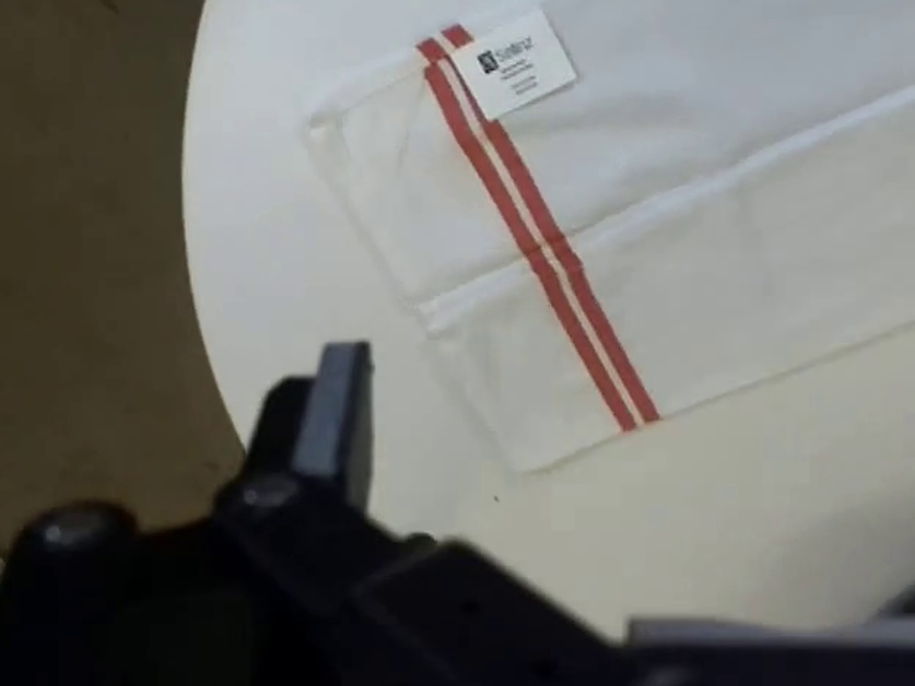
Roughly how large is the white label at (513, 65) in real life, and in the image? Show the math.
Real size ≈ 5.1 cm
Endpoints: (468, 88), (558, 43)
Size in the image = √((558 − 468)² + (88 − 43)²) = 101 px
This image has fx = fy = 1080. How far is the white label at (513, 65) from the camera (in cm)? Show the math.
Distance from the camera = focal length × real size / size in the image = 1080 × 5.1 / 101 = 54.5 cm
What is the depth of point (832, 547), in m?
0.72
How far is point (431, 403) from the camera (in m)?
0.65
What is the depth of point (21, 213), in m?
1.47
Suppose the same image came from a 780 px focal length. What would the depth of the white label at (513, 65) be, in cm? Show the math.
Distance from the camera = focal length × real size / size in the image = 780 × 5.1 / 101 = 39.4 cm
